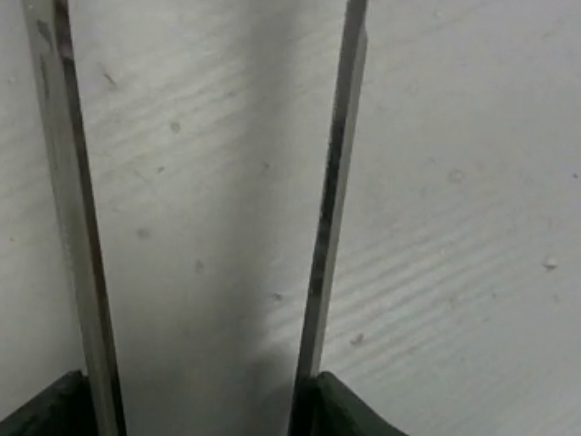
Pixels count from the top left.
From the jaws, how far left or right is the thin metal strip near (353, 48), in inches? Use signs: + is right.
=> 1.4
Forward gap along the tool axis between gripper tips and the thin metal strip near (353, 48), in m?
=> 0.071
